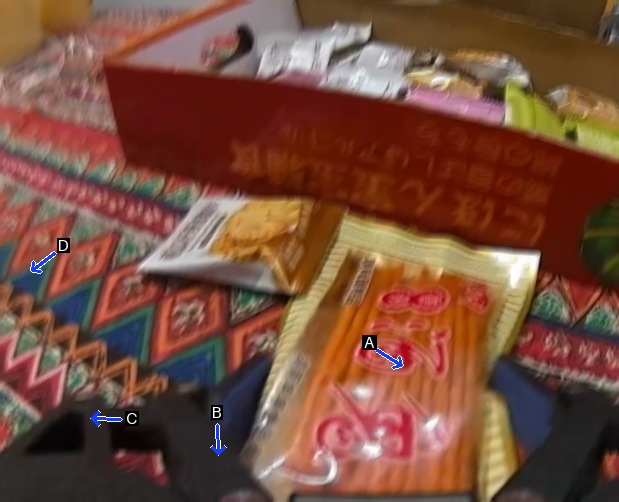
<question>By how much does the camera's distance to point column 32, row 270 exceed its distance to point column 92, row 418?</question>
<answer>Approx. 5.3 inches</answer>
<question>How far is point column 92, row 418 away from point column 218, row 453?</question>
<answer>Approx. 1.1 inches</answer>
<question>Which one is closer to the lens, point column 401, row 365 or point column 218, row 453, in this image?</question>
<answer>Point column 218, row 453</answer>
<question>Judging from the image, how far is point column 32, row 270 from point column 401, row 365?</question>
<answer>Approx. 7.4 inches</answer>
